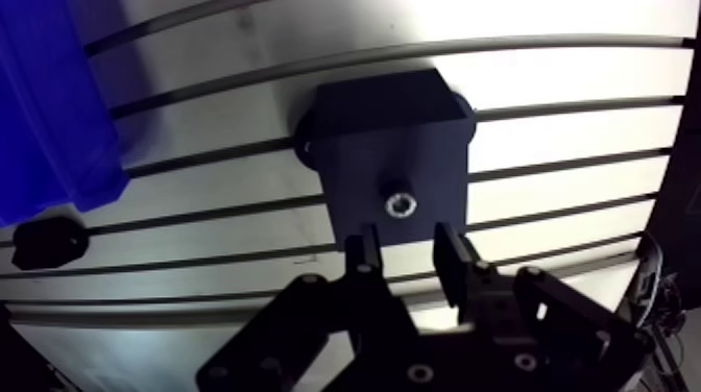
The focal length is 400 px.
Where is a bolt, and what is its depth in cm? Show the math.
Location: (400, 205)
Opposite edges: (385, 205), (416, 205)
Apparent span = 416 − 385 = 31 px
Physical span ≈ 1.6 cm
Depth = focal length × physical span ÷ apparent span = 400 × 1.6 ÷ 31 = 20.6 cm
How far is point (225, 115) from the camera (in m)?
0.25
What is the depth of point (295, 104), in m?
0.25
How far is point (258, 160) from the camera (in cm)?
27.3
